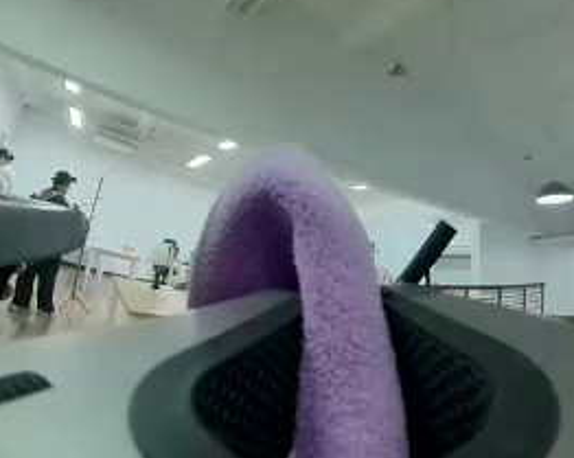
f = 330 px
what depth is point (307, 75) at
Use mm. about 3253 mm
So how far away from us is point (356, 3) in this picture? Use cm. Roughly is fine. about 263 cm
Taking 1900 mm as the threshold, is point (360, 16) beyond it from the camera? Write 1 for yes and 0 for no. 1
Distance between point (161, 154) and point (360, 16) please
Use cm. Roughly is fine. about 522 cm
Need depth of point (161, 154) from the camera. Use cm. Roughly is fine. about 675 cm
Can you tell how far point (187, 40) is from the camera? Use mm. about 2670 mm
